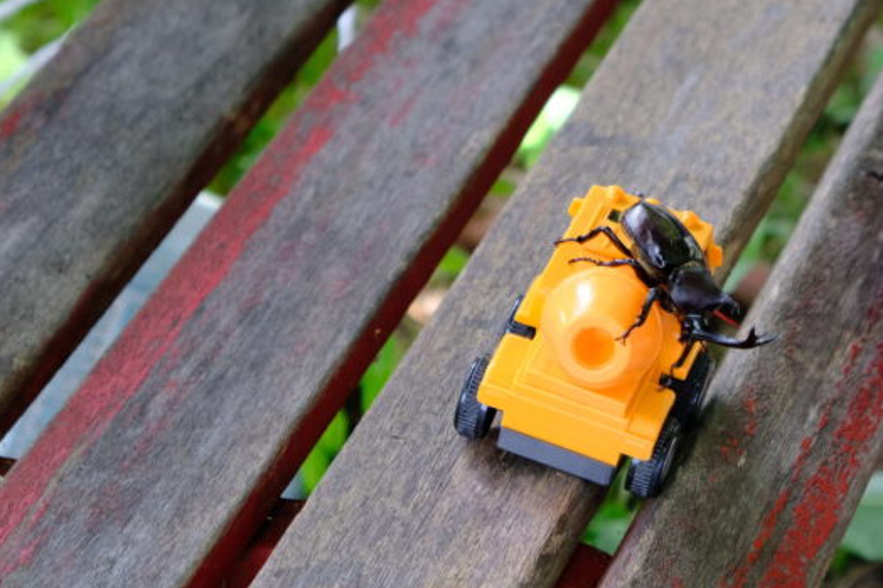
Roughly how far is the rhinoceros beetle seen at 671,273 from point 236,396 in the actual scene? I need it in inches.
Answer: About 5.7 inches.
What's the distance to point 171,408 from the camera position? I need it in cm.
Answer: About 75.1 centimetres.
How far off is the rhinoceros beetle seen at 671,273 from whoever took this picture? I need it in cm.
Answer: About 70.4 centimetres.
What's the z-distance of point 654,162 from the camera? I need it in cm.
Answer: About 80.7 centimetres.
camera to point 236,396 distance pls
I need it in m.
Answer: About 0.753 metres.
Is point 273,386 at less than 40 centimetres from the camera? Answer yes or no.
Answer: No.
